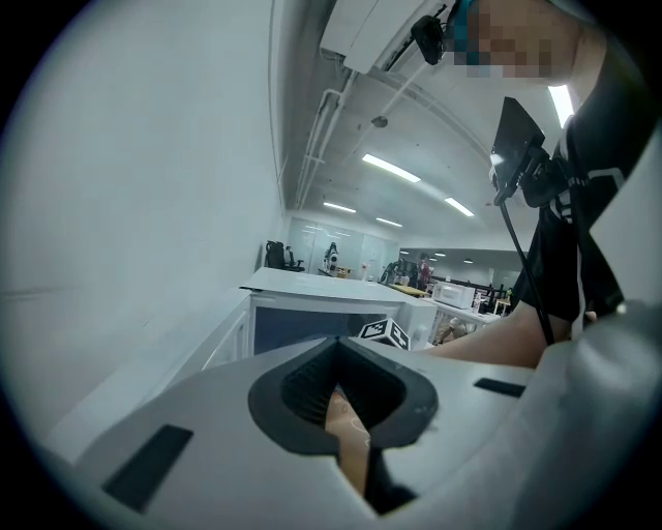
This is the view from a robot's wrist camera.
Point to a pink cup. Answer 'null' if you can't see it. null
farther from camera: the microwave or the surface at (432, 178)? Answer 'null' if you can't see it. the surface at (432, 178)
Give the depth of the surface at (326, 186) relative to the camera. 5.23 m
